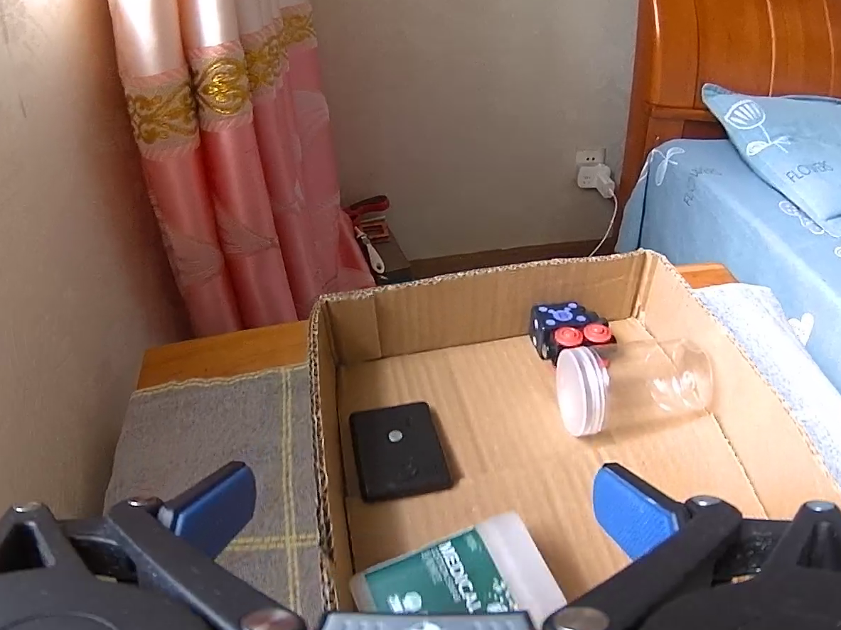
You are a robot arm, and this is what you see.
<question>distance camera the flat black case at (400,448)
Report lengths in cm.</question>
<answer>I'd estimate 30.6 centimeters.</answer>
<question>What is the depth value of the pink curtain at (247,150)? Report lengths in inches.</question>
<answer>Somewhere near 17.7 inches.</answer>
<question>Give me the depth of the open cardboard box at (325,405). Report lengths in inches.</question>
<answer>Around 11.4 inches.</answer>
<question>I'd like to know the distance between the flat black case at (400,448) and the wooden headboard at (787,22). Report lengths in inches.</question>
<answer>Around 54.9 inches, point to point.</answer>
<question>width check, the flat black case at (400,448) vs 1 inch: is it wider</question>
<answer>yes</answer>
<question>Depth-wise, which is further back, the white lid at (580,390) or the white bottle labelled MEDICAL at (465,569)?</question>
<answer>The white lid is further.</answer>
